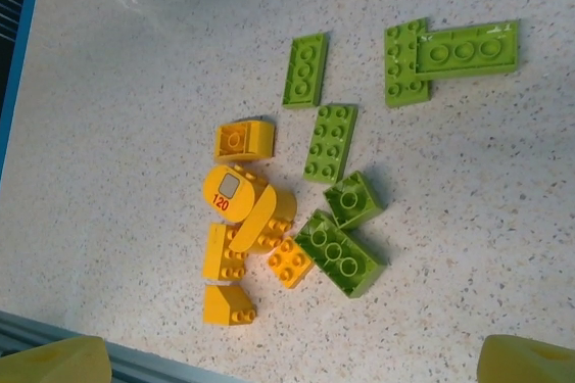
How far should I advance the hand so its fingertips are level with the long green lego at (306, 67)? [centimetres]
29.8 centimetres
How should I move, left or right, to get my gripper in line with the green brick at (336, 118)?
right
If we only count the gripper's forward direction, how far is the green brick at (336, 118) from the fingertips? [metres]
0.252 metres
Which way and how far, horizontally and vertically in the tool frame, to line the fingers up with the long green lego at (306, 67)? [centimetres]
right 1.5 centimetres / up 2.7 centimetres
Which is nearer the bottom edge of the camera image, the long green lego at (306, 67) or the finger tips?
the finger tips
